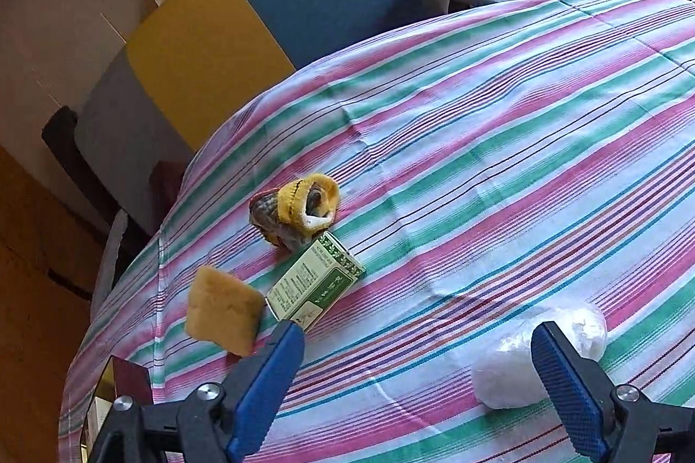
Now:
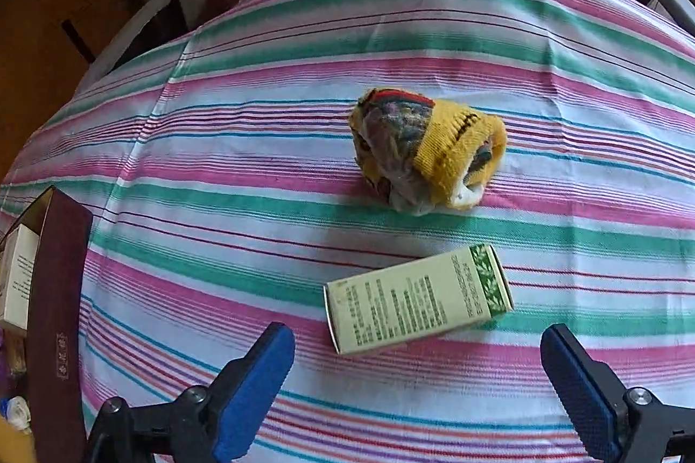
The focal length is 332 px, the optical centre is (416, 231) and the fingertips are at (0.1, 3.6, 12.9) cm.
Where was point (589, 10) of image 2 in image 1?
[361, 67]
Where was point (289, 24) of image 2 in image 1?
[210, 195]
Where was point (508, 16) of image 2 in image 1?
[314, 111]
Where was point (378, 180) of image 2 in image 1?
[278, 242]
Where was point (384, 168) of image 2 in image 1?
[273, 232]
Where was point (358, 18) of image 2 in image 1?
[242, 170]
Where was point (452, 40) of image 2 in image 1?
[293, 148]
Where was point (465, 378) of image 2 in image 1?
[363, 310]
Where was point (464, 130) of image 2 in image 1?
[296, 191]
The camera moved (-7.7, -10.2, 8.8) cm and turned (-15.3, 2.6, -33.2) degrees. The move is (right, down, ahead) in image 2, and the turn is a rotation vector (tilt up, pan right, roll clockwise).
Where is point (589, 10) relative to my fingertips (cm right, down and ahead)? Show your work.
Match in image 1: (361, 67)
Lens distortion: too large to triangulate
Estimated depth ≈ 19.6 cm
Right of the camera ≈ 13.9 cm
Down from the camera ≈ -17.9 cm
From the fingertips = (right, down, depth) − fingertips = (13.9, -17.9, 19.6) − (0.1, 3.6, 12.9) = (13.8, -21.5, 6.7) cm
Between the fingers? no
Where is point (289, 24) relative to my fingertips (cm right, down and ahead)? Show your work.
Match in image 1: (210, 195)
Lens distortion: too large to triangulate
Estimated depth ≈ 22.2 cm
Right of the camera ≈ -10.7 cm
Down from the camera ≈ -17.3 cm
From the fingertips = (right, down, depth) − fingertips = (-10.7, -17.3, 22.2) − (0.1, 3.6, 12.9) = (-10.8, -20.9, 9.3) cm
Between the fingers? no
